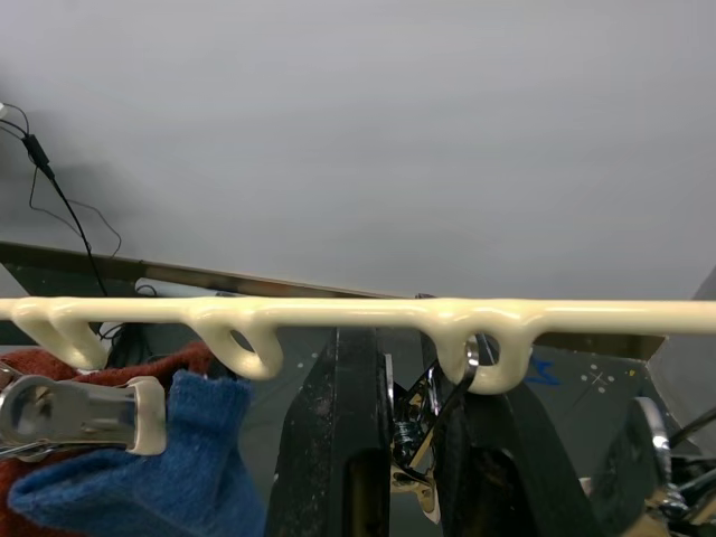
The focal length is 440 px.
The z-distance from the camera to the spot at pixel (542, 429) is 65 millimeters.
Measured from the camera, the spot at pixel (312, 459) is 61 millimeters away.
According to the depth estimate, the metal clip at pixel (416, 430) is 79 millimeters from the camera.
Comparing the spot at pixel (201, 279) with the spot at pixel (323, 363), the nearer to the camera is the spot at pixel (323, 363).
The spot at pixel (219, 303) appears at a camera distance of 73 millimeters.
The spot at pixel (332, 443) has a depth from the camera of 61 millimeters.
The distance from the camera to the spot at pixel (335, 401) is 67 millimeters.
